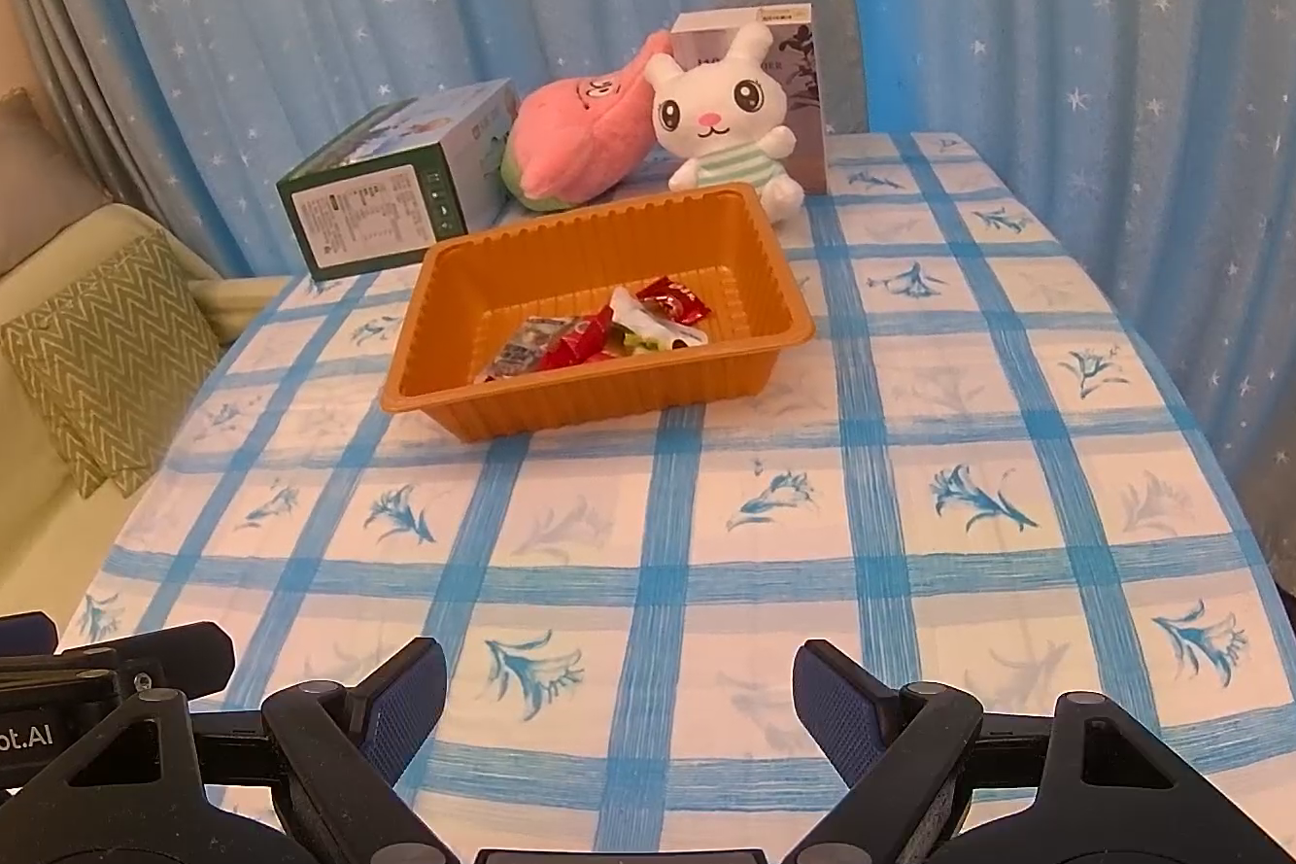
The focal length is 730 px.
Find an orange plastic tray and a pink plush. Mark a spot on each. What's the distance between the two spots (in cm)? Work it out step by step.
Orange plastic tray: pixel (543, 268), depth ≈ 58.1 cm
Pink plush: pixel (581, 132), depth ≈ 66.7 cm
Difference across the image ≈ 17.4 cm
Depth difference = 66.7 - 58.1 = 8.6 cm
Straight-line distance = √(difference across the image² + depth difference²) = √(17.4² + 8.6²) = 19.4 cm
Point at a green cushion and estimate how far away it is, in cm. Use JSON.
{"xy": [112, 361], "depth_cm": 107.6}
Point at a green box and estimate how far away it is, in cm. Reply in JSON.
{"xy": [408, 176], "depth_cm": 65.0}
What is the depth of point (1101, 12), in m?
0.554
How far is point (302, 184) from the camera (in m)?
0.665
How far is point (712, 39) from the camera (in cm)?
58.2
